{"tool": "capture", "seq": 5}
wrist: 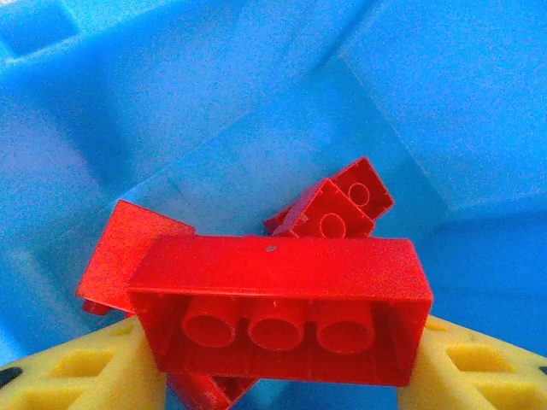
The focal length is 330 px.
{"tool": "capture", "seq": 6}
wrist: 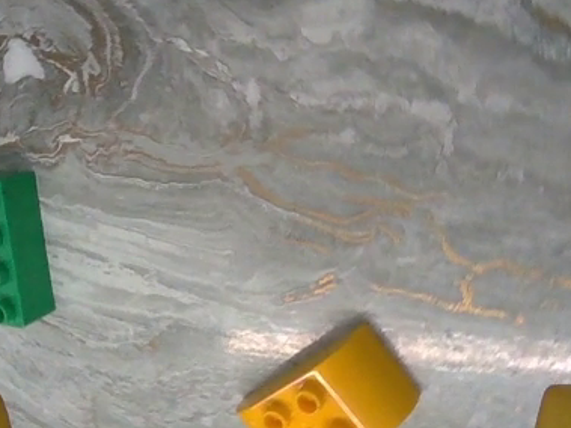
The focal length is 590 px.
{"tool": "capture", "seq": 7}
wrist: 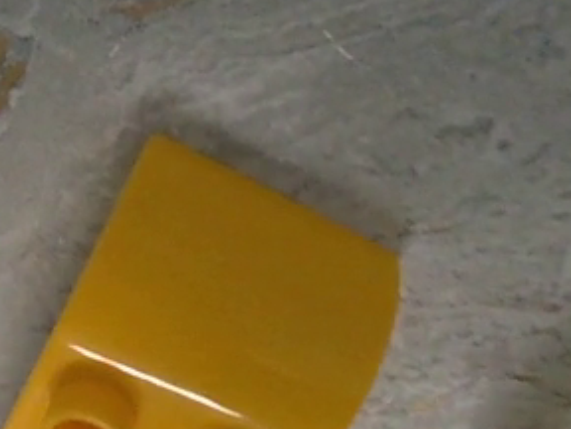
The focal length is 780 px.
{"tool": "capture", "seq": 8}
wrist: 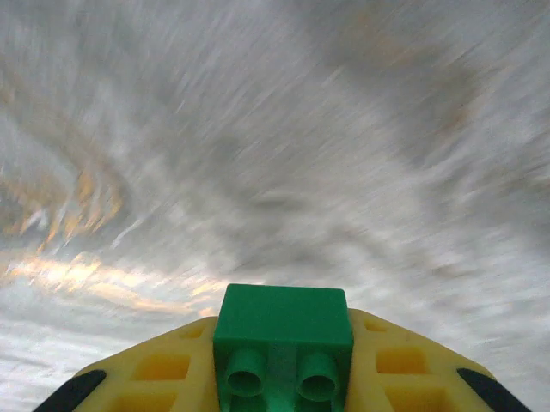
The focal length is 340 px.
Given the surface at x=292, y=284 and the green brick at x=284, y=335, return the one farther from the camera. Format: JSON {"result": "surface at x=292, y=284"}
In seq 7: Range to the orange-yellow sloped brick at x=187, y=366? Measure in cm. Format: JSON {"result_cm": 7.8}
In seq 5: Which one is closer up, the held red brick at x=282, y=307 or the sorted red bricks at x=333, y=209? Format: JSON {"result": "held red brick"}
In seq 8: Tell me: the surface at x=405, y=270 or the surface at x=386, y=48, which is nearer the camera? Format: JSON {"result": "surface at x=386, y=48"}
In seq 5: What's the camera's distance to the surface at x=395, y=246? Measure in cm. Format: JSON {"result_cm": 7.5}
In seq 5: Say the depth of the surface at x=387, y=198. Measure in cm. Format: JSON {"result_cm": 18.0}
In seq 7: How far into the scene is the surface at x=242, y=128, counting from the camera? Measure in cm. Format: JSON {"result_cm": 8.3}
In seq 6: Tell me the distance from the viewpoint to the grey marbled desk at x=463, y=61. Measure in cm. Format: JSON {"result_cm": 17.3}
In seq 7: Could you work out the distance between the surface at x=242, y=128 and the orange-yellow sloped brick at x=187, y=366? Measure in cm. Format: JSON {"result_cm": 2.6}
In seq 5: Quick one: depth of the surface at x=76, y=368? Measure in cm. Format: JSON {"result_cm": 6.9}
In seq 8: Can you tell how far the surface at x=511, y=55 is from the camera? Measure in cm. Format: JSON {"result_cm": 14.2}
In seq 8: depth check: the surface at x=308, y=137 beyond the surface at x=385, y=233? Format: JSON {"result": false}
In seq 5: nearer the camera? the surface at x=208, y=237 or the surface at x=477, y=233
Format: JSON {"result": "surface at x=208, y=237"}
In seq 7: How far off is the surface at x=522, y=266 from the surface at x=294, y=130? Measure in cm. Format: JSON {"result_cm": 3.0}
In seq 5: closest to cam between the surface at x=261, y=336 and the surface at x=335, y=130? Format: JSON {"result": "surface at x=261, y=336"}
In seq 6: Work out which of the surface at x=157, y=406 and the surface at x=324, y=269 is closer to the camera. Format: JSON {"result": "surface at x=324, y=269"}
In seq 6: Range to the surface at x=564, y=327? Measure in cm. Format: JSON {"result_cm": 18.1}
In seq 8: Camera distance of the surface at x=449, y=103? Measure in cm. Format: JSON {"result_cm": 14.4}
